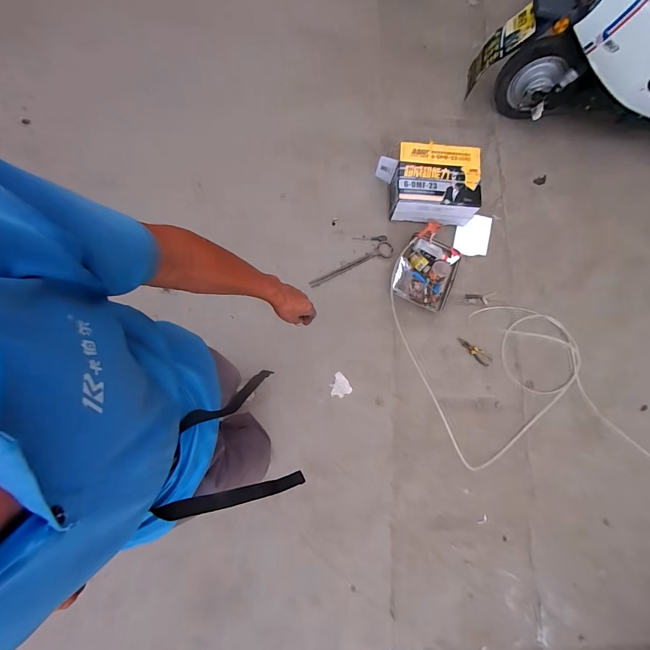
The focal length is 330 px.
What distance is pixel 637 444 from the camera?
60.69 inches

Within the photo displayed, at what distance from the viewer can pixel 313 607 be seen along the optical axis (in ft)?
4.31

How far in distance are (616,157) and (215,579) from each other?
2738 millimetres

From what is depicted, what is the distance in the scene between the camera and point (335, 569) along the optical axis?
4.442ft

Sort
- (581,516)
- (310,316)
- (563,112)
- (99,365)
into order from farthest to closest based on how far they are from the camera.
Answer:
(563,112) > (581,516) > (310,316) > (99,365)

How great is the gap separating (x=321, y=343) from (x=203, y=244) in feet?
3.57

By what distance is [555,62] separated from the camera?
152.5 centimetres

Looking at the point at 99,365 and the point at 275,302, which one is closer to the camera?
the point at 99,365

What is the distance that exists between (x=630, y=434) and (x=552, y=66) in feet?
5.77

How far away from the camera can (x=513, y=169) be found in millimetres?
1806

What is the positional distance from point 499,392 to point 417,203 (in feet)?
3.16

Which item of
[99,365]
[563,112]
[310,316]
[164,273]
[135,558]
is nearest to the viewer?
[99,365]

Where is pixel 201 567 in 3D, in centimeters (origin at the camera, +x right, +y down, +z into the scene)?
(-49.0, 96.4, 131.5)

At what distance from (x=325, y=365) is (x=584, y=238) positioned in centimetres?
149.2

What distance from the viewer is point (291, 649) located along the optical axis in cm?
127.8

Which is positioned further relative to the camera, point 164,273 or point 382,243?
point 382,243

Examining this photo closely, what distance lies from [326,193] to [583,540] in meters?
1.95

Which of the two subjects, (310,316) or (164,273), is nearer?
(164,273)

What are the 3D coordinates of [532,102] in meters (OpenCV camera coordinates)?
(1.058, -1.135, 1.689)

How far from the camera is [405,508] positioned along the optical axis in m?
1.43

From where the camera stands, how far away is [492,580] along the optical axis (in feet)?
4.61

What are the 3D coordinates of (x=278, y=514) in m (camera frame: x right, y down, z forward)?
(-0.197, 0.798, 1.395)

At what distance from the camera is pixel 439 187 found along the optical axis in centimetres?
153.5
